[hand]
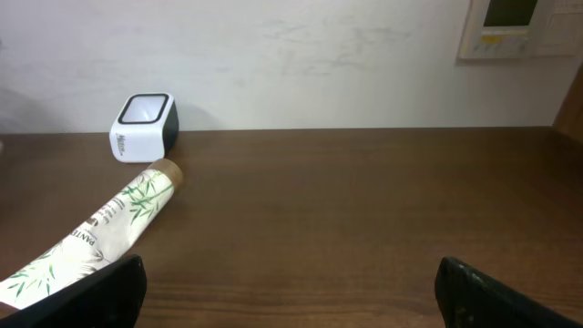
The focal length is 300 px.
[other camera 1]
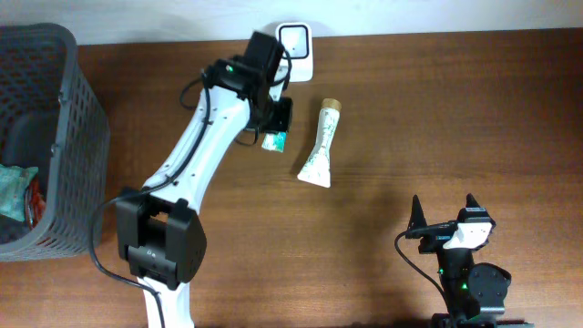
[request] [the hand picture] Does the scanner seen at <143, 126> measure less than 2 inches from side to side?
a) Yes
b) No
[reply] b) No
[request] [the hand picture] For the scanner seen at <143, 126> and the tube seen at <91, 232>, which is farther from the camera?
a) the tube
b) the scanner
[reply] b) the scanner
